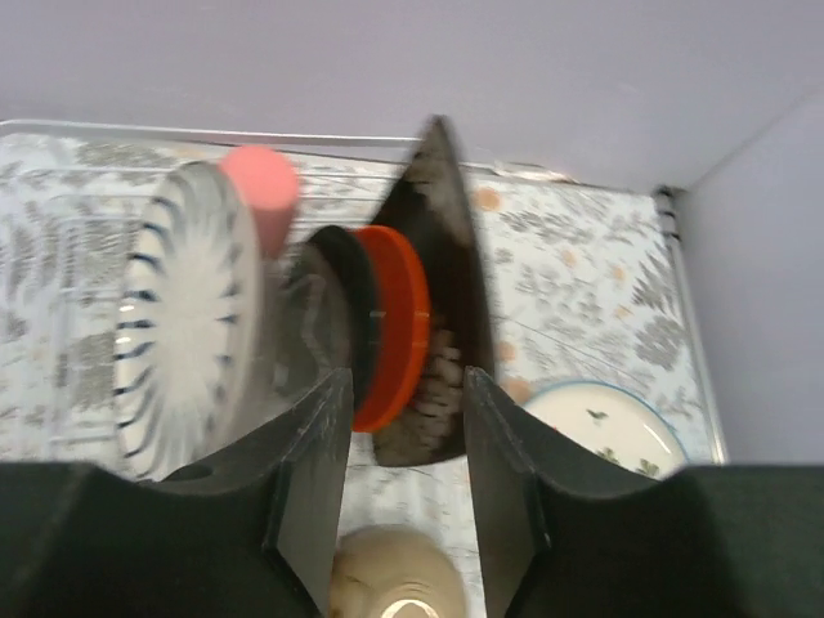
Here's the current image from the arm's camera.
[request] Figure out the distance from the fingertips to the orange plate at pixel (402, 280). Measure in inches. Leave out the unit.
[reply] 7.2
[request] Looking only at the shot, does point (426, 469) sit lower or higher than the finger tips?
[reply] lower
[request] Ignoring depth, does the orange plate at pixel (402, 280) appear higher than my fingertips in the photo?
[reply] yes
